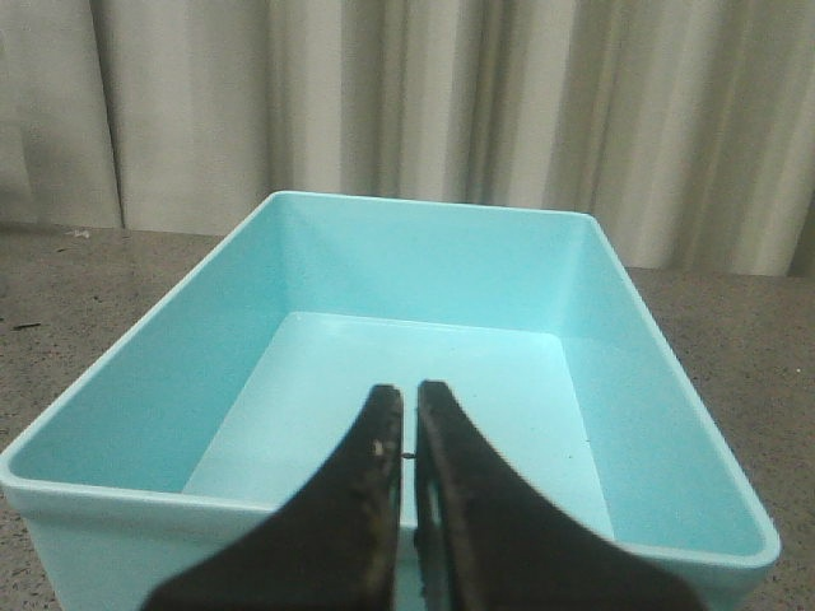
left/right distance from the fingertips to the light turquoise-blue rectangular box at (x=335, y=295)
Use cm. A rough figure will do. Number only. Count right as positive. Answer: -5
Compute the distance along the gripper's forward axis from the finger tips to the light turquoise-blue rectangular box. Use cm. A rough figure will do. Number only. Answer: 36
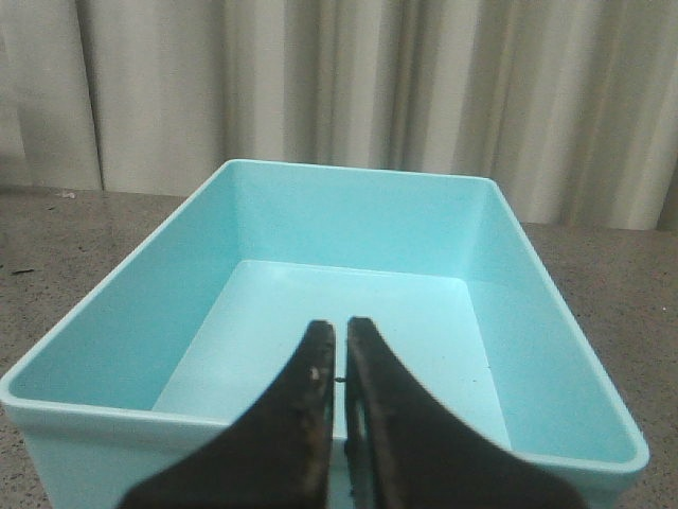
left/right distance from the fingertips to the light turquoise-blue rectangular box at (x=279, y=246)
Use cm. A rough figure will do. Number only. Positive means right. Answer: -5
Compute the distance along the gripper's forward axis from the finger tips to the light turquoise-blue rectangular box. Use cm. A rough figure will do. Number only. Answer: 36
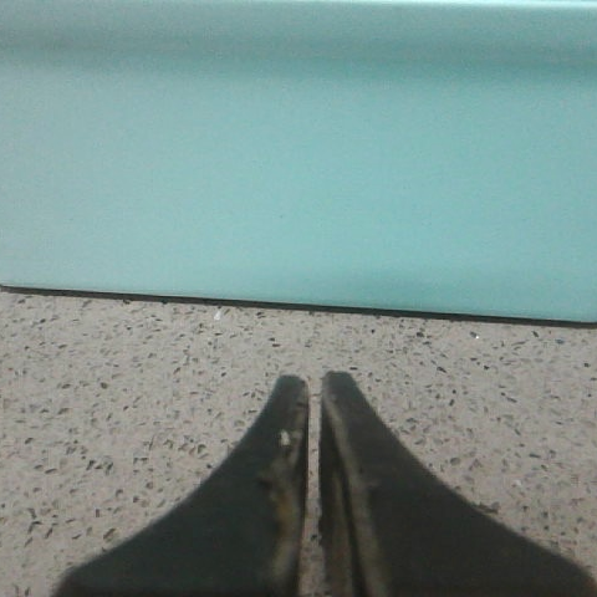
left/right distance from the fingertips to the light turquoise-blue rectangular box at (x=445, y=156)
Use cm. A rough figure will do. Number only. Count right as positive. Answer: 4
Compute the distance along the gripper's forward axis from the finger tips to the light turquoise-blue rectangular box. Use cm. A rough figure will do. Number only. Answer: 7
